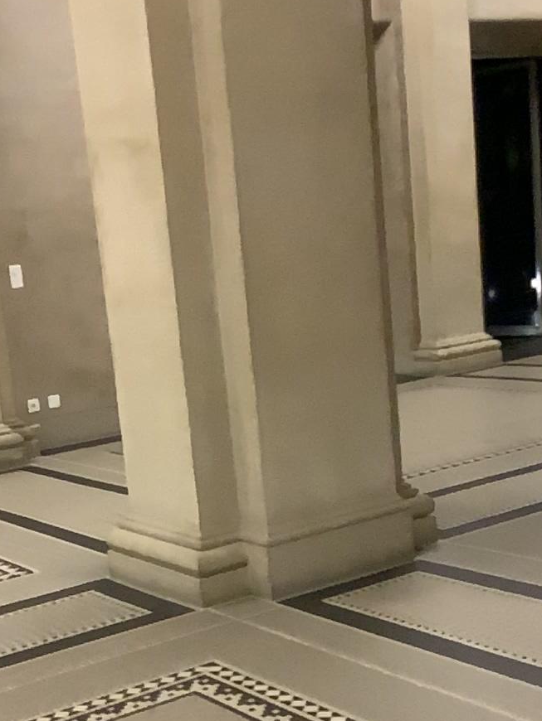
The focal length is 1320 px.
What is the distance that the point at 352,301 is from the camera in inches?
198

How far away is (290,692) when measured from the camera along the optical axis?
3.83 meters

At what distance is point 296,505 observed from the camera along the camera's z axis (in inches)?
195

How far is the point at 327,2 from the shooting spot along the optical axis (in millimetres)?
4918

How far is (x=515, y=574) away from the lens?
4787 millimetres

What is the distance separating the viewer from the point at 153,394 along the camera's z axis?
4.99m

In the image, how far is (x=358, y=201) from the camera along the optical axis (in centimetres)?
502

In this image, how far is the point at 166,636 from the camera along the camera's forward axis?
4.45m

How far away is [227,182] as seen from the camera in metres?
4.71
